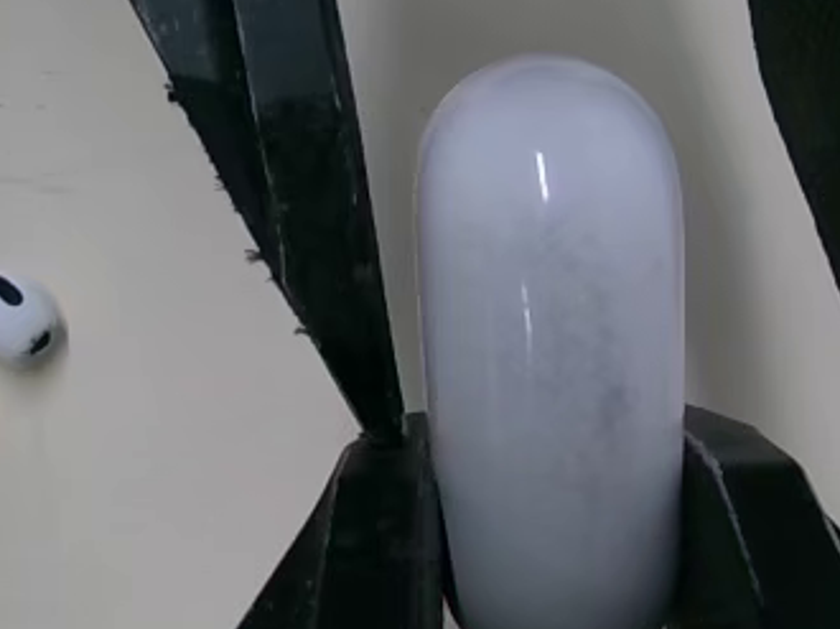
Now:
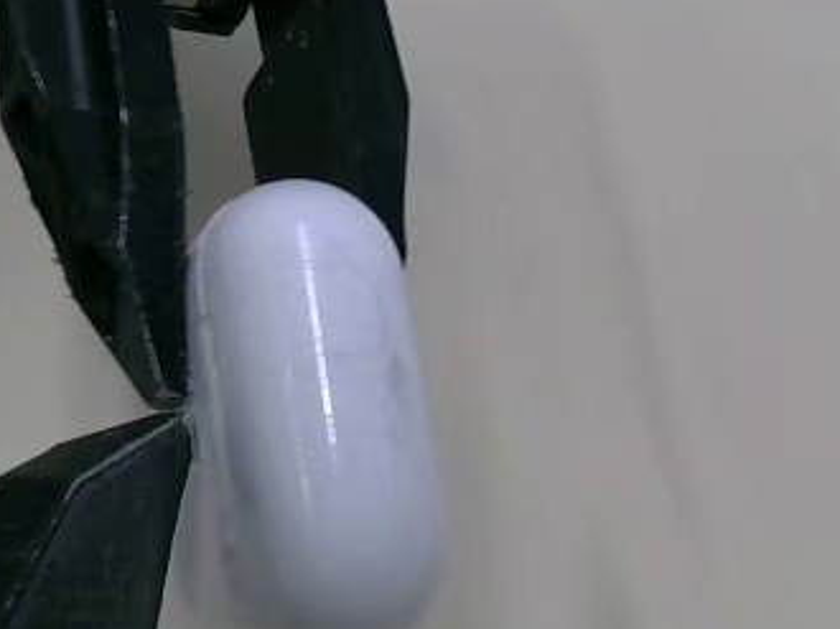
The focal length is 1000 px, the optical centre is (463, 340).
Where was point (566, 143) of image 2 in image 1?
out of view
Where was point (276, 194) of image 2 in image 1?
moved
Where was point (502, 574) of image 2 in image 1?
hidden
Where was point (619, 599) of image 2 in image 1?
out of view
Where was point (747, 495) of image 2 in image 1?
out of view
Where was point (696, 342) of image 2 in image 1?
out of view
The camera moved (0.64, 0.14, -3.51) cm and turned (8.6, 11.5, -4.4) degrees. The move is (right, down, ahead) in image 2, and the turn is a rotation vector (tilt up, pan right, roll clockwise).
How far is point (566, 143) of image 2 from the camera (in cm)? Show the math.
Match in image 1: out of view, so can't triangulate
Depth ~ 27.4 cm
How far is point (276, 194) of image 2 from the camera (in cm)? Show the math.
Match in image 1: it moved, so can't triangulate
Depth ~ 10.7 cm
